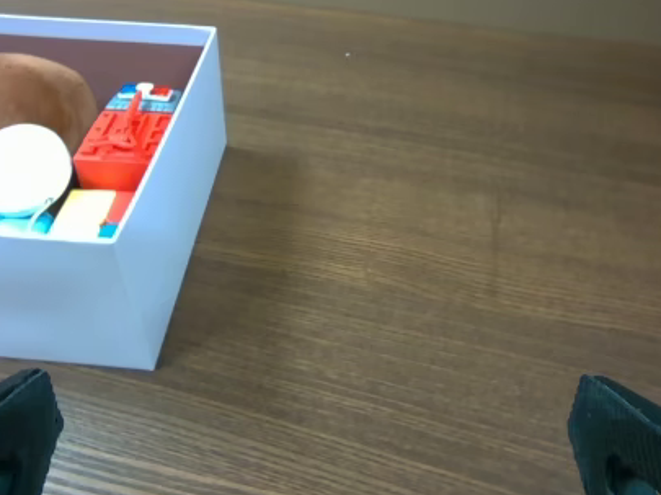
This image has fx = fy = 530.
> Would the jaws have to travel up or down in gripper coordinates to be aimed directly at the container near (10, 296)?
down
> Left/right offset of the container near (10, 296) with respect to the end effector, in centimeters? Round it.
13 cm left
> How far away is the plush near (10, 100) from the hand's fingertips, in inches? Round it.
11 in
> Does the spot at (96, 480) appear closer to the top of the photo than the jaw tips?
no
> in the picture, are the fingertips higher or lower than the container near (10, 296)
lower
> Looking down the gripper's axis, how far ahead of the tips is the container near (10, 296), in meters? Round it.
0.11 m
